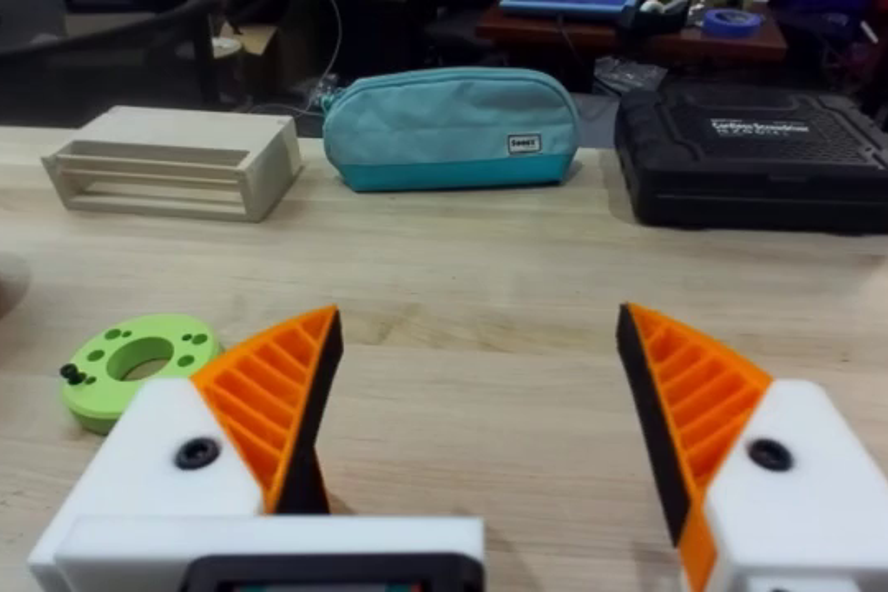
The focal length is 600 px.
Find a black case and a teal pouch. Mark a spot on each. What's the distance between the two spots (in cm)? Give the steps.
Black case: pixel (777, 157), depth ≈ 48.5 cm
Teal pouch: pixel (449, 124), depth ≈ 54.3 cm
Gap in the image plane ≈ 27.0 cm
Depth gap = 54.3 - 48.5 = 5.8 cm
Distance = √(gap in the image plane² + depth gap²) = √(27.0² + 5.8²) = 27.6 cm
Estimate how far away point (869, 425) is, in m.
0.354
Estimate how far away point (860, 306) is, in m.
0.435
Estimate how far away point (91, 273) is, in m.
0.467
